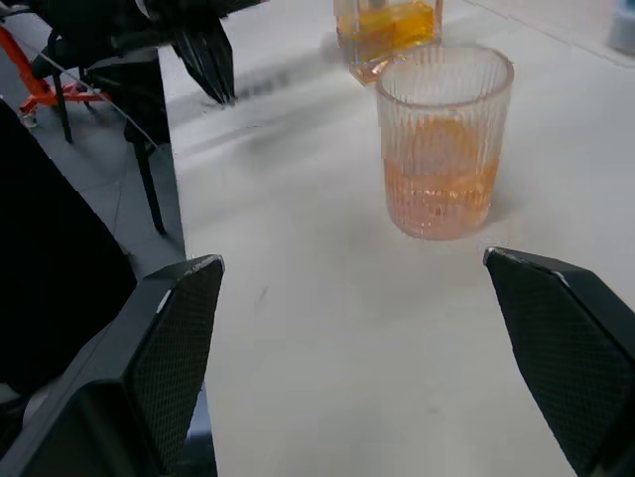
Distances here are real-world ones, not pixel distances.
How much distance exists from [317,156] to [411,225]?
124mm

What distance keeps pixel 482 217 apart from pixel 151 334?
0.22m

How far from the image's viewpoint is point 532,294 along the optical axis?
0.08 meters

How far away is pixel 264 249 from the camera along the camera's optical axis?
0.903 ft

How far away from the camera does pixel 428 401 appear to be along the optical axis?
0.19m

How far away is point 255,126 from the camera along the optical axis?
0.38m

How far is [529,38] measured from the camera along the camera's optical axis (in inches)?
16.02

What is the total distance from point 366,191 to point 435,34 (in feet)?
0.66

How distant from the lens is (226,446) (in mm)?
192

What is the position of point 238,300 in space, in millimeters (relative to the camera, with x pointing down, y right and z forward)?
(41, -50, 250)

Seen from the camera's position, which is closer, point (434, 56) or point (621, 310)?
point (621, 310)

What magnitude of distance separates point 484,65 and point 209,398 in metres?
0.23

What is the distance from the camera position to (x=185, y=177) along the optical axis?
35.1 cm

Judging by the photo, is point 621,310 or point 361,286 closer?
point 621,310

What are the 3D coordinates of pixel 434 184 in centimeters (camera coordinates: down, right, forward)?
(-2.9, 6.5, 21.5)

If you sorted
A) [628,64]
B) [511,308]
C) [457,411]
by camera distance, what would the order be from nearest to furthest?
[511,308], [457,411], [628,64]

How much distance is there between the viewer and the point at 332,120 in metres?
0.37

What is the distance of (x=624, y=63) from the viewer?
34.0 centimetres

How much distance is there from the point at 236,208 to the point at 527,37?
35.9 cm

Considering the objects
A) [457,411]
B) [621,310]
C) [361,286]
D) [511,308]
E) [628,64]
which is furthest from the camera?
[628,64]

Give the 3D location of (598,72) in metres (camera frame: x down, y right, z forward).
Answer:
(-0.148, 0.254, 0.345)

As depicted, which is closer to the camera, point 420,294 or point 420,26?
point 420,294

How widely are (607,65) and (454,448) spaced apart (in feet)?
1.21
